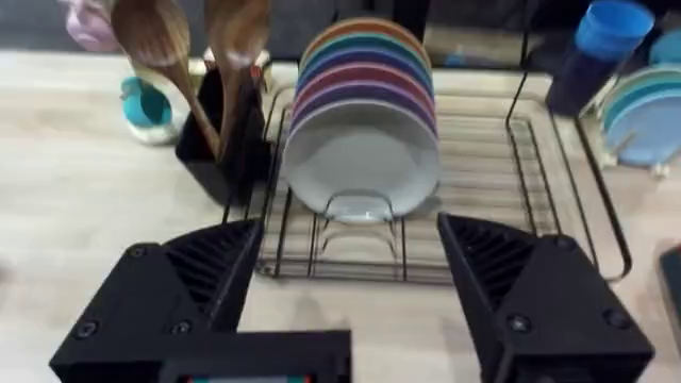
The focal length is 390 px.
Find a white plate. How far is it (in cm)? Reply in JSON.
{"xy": [360, 168], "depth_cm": 45.6}
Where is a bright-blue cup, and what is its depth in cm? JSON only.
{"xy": [618, 21], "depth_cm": 50.3}
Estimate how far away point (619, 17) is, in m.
0.501
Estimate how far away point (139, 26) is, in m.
0.393
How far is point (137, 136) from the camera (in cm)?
56.4
